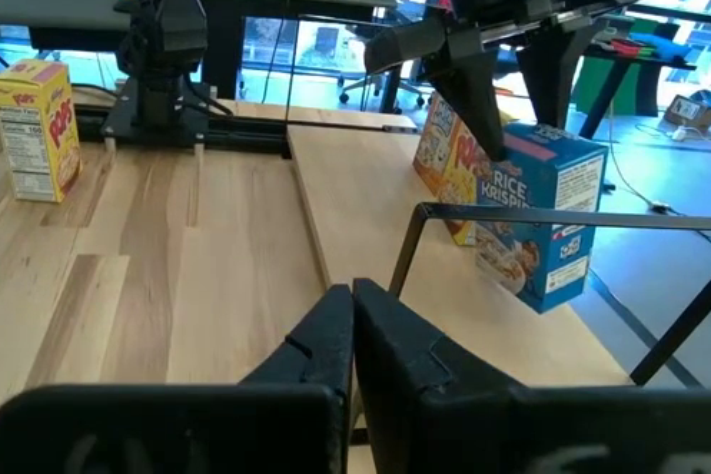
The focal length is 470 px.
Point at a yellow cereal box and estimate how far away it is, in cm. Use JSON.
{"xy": [30, 89], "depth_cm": 39.9}
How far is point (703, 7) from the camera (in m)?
3.654
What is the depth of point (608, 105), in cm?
286.1
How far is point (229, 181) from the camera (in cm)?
55.5
